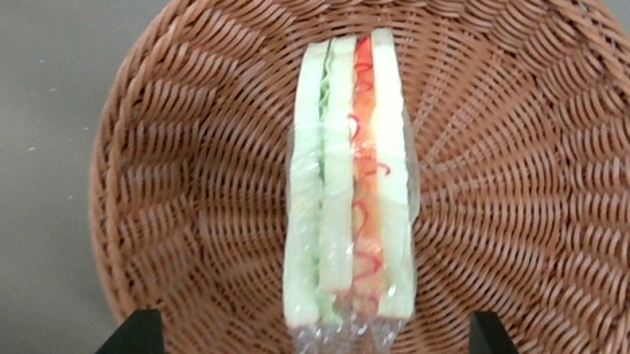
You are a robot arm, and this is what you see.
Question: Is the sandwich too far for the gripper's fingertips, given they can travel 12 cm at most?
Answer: no

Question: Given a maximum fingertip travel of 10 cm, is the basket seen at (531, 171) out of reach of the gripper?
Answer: yes

